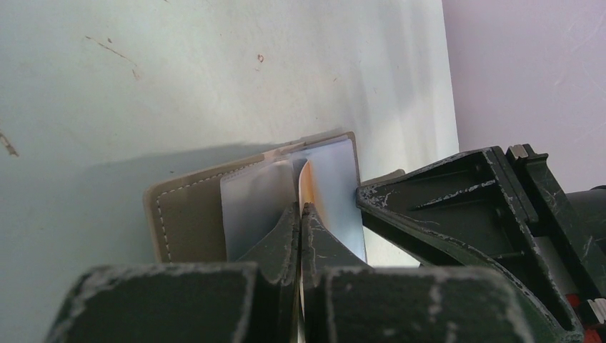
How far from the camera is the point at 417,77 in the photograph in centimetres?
38.2

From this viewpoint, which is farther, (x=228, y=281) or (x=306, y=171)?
(x=306, y=171)

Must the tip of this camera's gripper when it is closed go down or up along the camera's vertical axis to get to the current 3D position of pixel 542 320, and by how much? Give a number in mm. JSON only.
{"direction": "down", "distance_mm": 43}

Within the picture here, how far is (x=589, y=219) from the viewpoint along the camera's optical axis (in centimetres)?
14.9

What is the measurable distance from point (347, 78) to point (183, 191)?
157mm

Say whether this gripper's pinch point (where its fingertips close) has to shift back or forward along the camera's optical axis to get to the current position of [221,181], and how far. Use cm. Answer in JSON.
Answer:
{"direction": "back", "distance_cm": 2.1}

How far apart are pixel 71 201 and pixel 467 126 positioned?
0.707 meters

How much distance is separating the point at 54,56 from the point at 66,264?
5.8 cm

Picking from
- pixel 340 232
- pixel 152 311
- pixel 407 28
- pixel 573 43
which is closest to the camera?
pixel 152 311

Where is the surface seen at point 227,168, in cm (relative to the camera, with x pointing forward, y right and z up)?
(13.2, -3.3, 0.2)

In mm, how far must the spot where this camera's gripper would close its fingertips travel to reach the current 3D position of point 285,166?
26

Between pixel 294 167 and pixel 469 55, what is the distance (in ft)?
1.920

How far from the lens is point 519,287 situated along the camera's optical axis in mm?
129

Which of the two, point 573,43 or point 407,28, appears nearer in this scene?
point 407,28

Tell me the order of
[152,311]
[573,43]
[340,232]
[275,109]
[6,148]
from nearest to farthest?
1. [152,311]
2. [6,148]
3. [275,109]
4. [340,232]
5. [573,43]

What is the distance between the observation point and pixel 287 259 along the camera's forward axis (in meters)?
0.082

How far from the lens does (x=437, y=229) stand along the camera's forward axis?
0.557 ft

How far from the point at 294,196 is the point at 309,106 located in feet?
0.185

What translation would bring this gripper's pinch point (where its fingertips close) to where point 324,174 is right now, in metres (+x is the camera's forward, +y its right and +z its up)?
(0.033, 0.013, 0.016)

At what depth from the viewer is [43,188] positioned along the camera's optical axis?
8.1 centimetres

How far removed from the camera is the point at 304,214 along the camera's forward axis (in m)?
0.125

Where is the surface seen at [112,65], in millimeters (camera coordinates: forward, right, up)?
(96, -61, 34)

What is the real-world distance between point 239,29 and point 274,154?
6.1cm

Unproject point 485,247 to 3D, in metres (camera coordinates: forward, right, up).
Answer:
(0.157, 0.093, -0.039)

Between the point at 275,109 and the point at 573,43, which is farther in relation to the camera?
the point at 573,43

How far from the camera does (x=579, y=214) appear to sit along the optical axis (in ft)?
0.495

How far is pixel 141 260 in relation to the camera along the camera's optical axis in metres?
0.102
